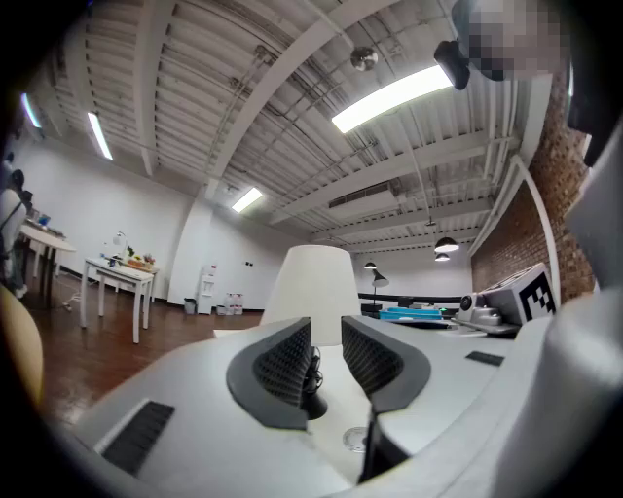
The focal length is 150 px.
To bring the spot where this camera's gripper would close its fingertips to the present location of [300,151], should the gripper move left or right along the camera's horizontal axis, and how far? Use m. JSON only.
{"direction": "left", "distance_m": 0.344}

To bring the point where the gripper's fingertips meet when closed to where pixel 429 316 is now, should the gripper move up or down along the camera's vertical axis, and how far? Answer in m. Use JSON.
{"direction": "down", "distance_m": 0.398}

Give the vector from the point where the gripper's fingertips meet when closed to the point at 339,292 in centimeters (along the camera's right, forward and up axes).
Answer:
(2.0, 12.6, -2.7)

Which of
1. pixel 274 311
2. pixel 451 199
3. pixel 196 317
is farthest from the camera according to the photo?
pixel 451 199

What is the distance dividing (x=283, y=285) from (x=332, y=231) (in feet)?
15.061

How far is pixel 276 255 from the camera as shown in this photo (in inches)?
167.69

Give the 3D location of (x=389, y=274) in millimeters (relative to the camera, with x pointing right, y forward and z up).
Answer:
(2447, 4999, -1126)

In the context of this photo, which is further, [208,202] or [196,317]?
[208,202]

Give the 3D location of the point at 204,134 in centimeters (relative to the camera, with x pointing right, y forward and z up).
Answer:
(-179.3, 155.7, 167.2)

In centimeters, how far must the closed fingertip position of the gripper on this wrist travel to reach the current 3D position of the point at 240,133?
209.4

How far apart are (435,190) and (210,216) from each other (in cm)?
478.0

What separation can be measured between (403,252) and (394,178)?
3.447m

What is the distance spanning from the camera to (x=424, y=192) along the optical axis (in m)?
2.066

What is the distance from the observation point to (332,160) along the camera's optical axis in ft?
7.017

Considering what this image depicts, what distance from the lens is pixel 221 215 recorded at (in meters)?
3.119

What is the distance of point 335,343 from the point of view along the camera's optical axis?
192 mm

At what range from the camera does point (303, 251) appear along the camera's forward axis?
10.55 inches

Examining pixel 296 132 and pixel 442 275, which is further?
pixel 442 275

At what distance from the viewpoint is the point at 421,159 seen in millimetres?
1614

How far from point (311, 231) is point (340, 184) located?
118.98 inches

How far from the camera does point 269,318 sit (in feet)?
0.749

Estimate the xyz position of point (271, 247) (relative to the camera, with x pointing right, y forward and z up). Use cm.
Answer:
(-149.9, 413.6, -10.4)

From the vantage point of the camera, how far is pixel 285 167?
7.700ft

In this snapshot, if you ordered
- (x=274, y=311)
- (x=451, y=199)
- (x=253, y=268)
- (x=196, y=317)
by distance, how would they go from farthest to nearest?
1. (x=253, y=268)
2. (x=451, y=199)
3. (x=196, y=317)
4. (x=274, y=311)

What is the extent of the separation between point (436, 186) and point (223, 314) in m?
4.936

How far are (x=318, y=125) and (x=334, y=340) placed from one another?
214.3cm

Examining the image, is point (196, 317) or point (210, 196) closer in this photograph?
point (196, 317)
